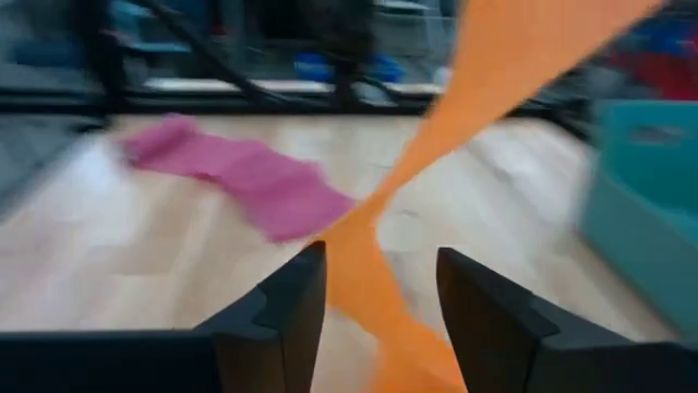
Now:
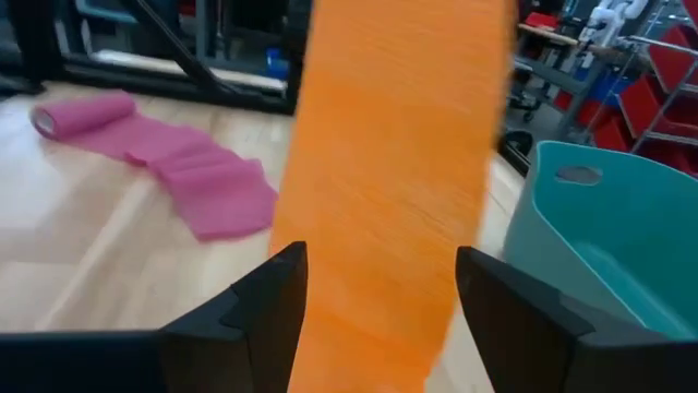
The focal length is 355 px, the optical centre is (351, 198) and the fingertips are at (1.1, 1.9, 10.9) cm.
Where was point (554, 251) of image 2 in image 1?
[640, 220]
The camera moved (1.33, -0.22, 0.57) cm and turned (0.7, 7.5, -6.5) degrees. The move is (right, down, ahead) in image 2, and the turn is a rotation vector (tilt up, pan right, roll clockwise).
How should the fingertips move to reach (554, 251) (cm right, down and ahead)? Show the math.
Same point in image 1: (640, 220)
Lens distortion: small
With the camera's turn undone = (640, 220) rotated by (-0.7, -7.5, 6.5) degrees = (566, 249)
Parallax in x = 566 - 554 = 12 px
Pixels from centre = 566 - 351 = 215 px
Depth = (focal length * move right - pixels from centre * move ahead) / parallax = (355 * 1.33 - 215 * 0.57) / 12 = (472.15 - 122.55) / 12 = 349.6 / 12 = 29.1 cm
Right of the camera ≈ 16.8 cm
Down from the camera ≈ 4.4 cm
From the fingertips = (right, down, depth) - fingertips = (16.8, 4.4, 29.1) - (1.1, 1.9, 10.9) = (15.7, 2.5, 18.2) cm
Between the fingers? no
